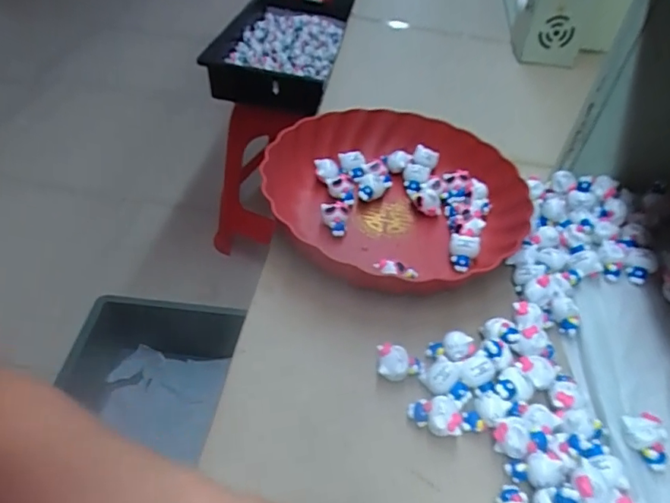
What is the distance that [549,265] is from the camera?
471mm

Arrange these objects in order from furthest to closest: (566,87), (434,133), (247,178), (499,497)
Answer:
(247,178)
(566,87)
(434,133)
(499,497)

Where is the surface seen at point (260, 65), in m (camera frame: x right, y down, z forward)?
(-0.154, -0.385, 1.089)

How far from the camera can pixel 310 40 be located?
44.60 inches

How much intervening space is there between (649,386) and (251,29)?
1114mm

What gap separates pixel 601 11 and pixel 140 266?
4.797 ft

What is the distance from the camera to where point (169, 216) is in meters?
1.551

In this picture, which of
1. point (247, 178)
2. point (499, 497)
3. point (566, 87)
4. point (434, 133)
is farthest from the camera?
point (247, 178)

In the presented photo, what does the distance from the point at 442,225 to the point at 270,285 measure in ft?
0.597

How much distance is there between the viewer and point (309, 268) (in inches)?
16.76

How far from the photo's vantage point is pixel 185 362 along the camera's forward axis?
1.173 metres

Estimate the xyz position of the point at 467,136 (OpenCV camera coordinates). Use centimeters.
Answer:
(13.9, -12.1, 55.1)

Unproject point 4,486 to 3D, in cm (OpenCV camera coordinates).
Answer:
(-17.3, 12.3, 27.5)

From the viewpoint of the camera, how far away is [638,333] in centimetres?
41.9

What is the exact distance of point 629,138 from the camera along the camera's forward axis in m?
0.496

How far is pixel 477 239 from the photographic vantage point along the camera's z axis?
0.476 meters

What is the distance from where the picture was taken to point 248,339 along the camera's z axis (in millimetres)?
393

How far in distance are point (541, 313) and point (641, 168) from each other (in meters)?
0.207

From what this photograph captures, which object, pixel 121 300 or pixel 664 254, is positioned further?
pixel 121 300

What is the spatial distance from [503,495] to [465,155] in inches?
13.41

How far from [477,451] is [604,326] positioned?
159 millimetres

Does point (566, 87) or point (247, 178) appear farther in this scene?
point (247, 178)

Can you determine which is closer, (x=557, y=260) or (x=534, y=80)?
(x=557, y=260)
